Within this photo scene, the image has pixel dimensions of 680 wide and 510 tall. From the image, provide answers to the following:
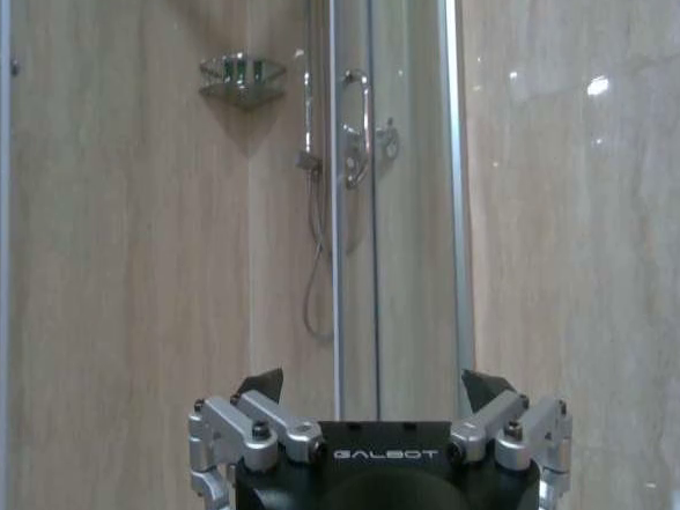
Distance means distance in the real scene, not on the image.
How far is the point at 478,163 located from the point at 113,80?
876 millimetres

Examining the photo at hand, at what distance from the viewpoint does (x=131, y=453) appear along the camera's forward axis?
0.912 metres

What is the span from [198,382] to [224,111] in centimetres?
59.2

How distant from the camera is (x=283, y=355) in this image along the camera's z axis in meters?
1.079

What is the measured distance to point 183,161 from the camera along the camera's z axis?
1053mm

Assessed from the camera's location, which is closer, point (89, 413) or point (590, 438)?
point (590, 438)

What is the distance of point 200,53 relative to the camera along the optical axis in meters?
1.099

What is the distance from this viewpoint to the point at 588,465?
0.656 m

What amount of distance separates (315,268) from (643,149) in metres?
0.739

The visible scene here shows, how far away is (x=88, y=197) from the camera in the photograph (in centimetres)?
89.7

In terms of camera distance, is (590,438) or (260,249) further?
(260,249)

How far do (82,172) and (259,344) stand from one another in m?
0.543

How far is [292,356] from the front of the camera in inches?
42.03

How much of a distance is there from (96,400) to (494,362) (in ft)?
2.868

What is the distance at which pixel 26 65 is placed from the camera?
84.7 cm

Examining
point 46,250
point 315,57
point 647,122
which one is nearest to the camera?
point 647,122

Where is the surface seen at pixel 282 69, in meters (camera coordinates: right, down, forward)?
(-0.166, -0.409, 1.117)

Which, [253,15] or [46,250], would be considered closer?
[46,250]

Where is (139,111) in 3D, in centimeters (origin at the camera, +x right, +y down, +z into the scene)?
(-51.2, -27.6, 98.3)

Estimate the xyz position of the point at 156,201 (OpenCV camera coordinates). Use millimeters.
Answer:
(-476, -104, 1001)

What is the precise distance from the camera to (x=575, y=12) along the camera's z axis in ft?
2.129

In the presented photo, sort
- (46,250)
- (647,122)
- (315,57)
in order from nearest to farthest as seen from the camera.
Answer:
(647,122), (46,250), (315,57)

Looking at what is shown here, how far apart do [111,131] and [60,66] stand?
13.6 cm
